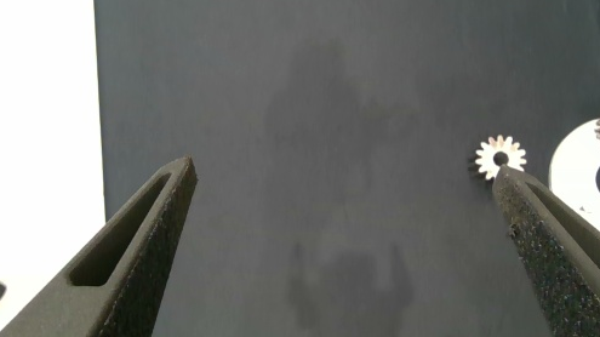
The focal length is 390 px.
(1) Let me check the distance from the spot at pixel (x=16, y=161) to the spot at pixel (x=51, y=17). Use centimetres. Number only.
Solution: 19.4
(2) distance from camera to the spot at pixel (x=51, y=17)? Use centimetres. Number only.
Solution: 53.1
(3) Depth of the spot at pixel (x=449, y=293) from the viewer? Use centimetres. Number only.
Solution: 41.1
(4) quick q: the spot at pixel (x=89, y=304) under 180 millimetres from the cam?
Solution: Yes
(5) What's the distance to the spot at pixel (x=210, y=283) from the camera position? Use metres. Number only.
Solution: 0.447
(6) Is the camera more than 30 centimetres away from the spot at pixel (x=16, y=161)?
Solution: Yes
